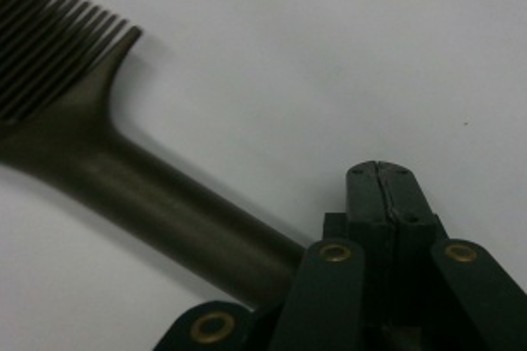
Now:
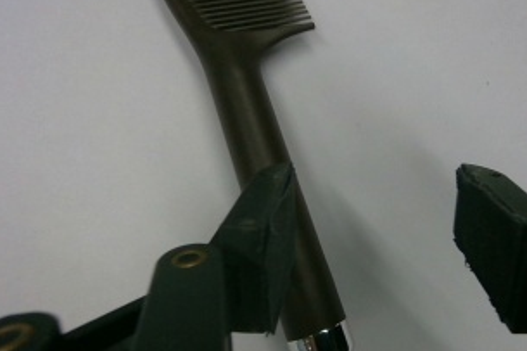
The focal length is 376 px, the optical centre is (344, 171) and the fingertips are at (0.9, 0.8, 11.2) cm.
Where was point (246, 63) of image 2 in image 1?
[98, 137]
